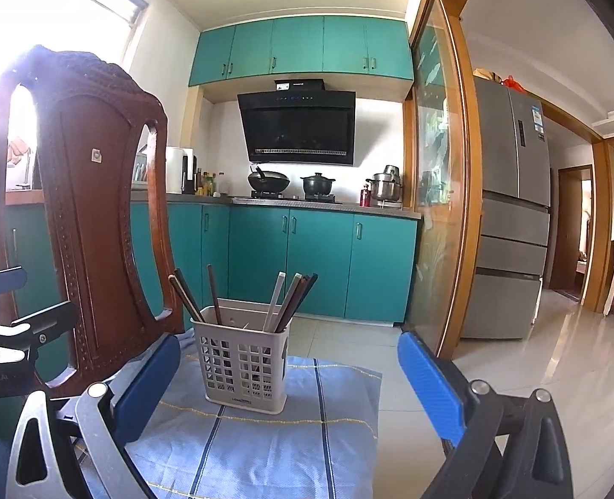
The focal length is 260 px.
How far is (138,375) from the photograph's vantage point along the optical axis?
0.073m

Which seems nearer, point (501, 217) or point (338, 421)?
point (338, 421)

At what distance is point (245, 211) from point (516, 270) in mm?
1923

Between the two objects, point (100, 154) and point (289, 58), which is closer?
point (100, 154)

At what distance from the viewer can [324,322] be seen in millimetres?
1728

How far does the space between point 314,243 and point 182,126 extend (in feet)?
4.662

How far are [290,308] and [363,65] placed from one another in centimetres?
194.7

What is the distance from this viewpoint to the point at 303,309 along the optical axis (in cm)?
177.8

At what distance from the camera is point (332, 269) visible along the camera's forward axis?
1712mm

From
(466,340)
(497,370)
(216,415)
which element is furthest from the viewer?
(466,340)

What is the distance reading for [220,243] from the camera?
5.420 feet

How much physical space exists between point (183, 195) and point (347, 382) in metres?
1.139

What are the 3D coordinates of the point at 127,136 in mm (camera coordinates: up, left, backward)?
(224, 341, -384)

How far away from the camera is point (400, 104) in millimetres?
1989

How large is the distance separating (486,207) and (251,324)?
159.9 centimetres

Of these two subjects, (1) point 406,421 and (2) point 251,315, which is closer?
(2) point 251,315

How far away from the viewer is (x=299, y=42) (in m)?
1.583

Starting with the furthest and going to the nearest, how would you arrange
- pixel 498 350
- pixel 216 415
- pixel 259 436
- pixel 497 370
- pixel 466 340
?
pixel 466 340 > pixel 498 350 > pixel 497 370 > pixel 216 415 > pixel 259 436

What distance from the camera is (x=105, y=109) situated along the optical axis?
0.315 meters

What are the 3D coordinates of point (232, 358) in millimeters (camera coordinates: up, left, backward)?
(-160, 109, -351)

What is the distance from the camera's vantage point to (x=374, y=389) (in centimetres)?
45.6

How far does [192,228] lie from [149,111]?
0.935 meters

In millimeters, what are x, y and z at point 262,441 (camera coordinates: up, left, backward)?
(-272, 59, -296)
